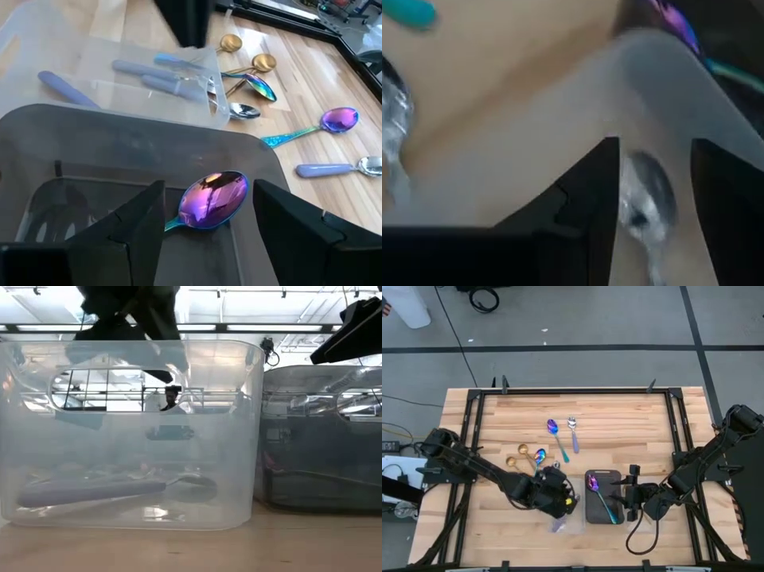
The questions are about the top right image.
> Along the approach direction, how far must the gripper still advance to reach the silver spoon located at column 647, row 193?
About 9.4 cm
